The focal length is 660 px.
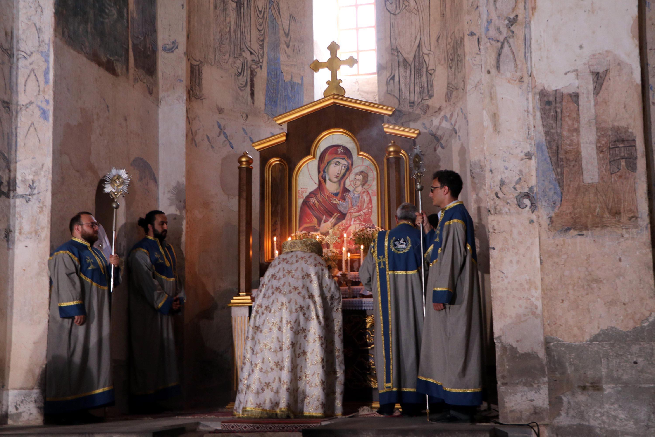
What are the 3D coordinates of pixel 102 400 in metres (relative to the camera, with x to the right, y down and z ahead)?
(-2.11, 1.70, 6.20)

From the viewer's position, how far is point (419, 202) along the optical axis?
6059 mm

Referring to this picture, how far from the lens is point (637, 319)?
4.91 m

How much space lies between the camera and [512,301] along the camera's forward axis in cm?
520

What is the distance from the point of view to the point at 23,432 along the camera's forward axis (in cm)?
542

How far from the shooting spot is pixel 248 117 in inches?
392

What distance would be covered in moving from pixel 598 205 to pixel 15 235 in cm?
528

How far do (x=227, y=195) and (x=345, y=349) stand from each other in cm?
339

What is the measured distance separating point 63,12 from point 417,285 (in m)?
4.59

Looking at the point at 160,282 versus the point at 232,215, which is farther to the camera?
the point at 232,215

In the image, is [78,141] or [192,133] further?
[192,133]

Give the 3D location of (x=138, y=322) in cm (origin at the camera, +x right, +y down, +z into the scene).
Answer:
(-212, 117, 745)

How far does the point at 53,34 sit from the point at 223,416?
13.7 feet

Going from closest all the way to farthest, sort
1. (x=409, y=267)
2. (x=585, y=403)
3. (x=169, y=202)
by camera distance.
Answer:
(x=585, y=403) < (x=409, y=267) < (x=169, y=202)

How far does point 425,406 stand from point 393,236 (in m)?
1.60

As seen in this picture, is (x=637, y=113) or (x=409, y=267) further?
(x=409, y=267)

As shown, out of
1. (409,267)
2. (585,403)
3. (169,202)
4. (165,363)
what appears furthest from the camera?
(169,202)

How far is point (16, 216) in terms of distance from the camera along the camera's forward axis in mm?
6410

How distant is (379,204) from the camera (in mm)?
8289

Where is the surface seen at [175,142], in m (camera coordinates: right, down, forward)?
(-2.07, -1.04, 8.99)

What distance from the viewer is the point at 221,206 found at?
959 centimetres

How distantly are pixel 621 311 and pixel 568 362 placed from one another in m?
0.54

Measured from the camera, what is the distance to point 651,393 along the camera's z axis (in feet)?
15.7
